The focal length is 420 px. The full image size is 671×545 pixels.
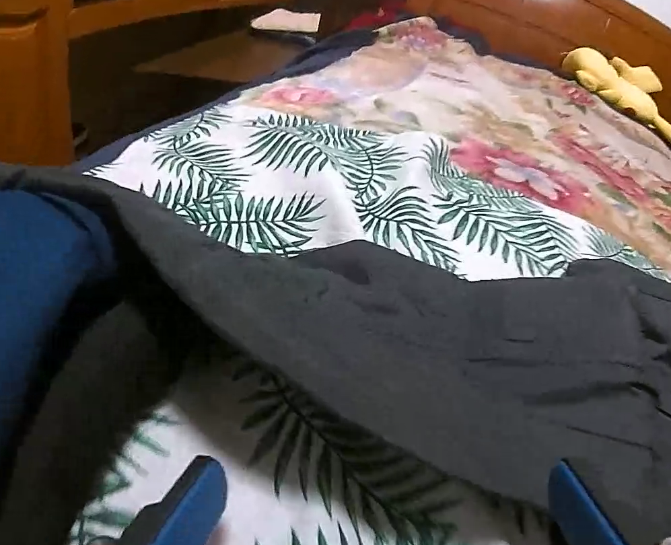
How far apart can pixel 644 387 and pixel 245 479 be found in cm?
20.4

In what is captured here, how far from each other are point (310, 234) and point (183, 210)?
0.094 m

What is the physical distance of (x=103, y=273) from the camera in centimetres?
12.2

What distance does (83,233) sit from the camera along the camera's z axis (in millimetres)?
115

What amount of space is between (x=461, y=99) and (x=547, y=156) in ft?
0.775

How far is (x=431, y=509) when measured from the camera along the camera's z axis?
12.8 centimetres

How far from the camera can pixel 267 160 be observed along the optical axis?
345 mm

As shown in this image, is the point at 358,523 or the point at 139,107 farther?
the point at 139,107

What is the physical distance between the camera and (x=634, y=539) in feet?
0.168

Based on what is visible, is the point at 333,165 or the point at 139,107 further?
the point at 139,107

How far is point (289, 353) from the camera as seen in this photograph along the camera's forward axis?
12.1cm

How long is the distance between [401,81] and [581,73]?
85.9cm

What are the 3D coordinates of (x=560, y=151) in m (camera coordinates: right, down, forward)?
(0.389, -0.233, 0.642)

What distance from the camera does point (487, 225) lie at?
33.5 centimetres

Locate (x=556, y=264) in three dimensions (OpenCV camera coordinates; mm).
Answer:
(184, -13, 314)

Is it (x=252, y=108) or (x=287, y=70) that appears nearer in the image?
(x=252, y=108)

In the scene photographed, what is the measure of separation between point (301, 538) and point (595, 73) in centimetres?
155.4

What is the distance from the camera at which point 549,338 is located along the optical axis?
0.190 metres

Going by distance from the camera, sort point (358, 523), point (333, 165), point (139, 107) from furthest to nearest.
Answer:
point (139, 107)
point (333, 165)
point (358, 523)

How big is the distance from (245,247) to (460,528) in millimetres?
198

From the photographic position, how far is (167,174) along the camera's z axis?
0.312 m

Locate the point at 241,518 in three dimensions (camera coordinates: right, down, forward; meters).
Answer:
(-0.035, 0.081, 0.119)

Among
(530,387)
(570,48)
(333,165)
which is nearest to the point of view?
(530,387)
